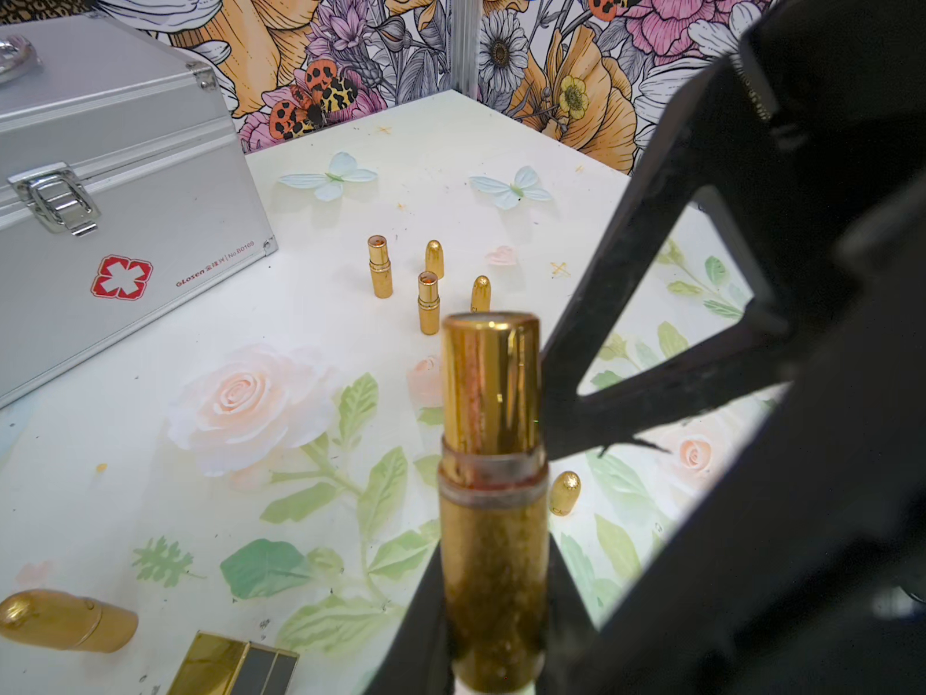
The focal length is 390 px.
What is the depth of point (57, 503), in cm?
25.3
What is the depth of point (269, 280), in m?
0.392
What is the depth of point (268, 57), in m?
0.527
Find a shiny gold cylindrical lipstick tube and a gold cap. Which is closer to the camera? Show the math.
Shiny gold cylindrical lipstick tube: at (485, 653), depth ≈ 6.2 cm
Gold cap: at (436, 259), depth ≈ 40.1 cm
Compare the depths: 6.2 < 40.1
Closer: shiny gold cylindrical lipstick tube
